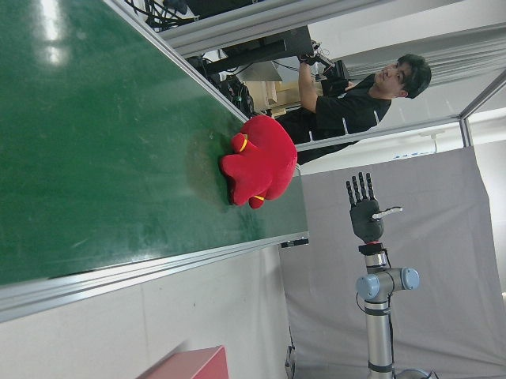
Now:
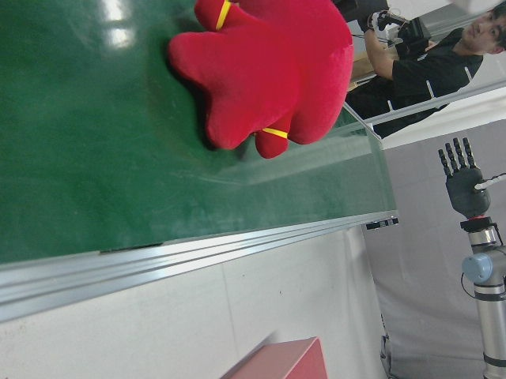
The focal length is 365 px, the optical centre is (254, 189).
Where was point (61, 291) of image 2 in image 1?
[21, 307]
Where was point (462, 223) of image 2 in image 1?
[360, 247]
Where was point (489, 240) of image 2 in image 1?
[380, 262]
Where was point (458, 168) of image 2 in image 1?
[360, 199]
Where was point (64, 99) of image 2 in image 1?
[32, 165]
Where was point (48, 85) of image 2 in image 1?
[21, 156]
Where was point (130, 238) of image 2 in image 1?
[71, 266]
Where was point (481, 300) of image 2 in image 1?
[368, 314]
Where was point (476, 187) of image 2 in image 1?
[373, 216]
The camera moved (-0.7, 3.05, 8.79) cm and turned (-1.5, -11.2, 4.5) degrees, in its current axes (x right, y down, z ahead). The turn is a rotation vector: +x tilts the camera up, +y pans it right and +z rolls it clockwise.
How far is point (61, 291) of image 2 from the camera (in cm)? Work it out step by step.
Same point in image 1: (21, 307)
Lens distortion: small
Without the rotation = (21, 307) rotated by (1.5, 11.2, -4.5) degrees = (121, 300)
Shift in x = 121 - 61 = 60 px
Pixels from centre = 121 - 254 = -133 px
Depth = (focal length × move right - pixels from centre × move ahead) / shift = (365 × (-0.7) - (-133) × 8.79) / 60 = (-255.5 - (-1169.07)) / 60 = 913.57 / 60 = 15.2 cm
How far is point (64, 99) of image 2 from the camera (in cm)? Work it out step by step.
Same point in image 1: (32, 165)
Lens distortion: small
Without the rotation = (32, 165) rotated by (1.5, 11.2, -4.5) degrees = (119, 171)
Shift in y = 171 - 99 = 72 px
Pixels from centre = 171 - 189 = -18 px
Depth = (focal length × move down - pixels from centre × move ahead) / shift = (365 × 3.05 - (-18) × 8.79) / 72 = (1113.25 - (-158.22)) / 72 = 1271.47 / 72 = 17.7 cm
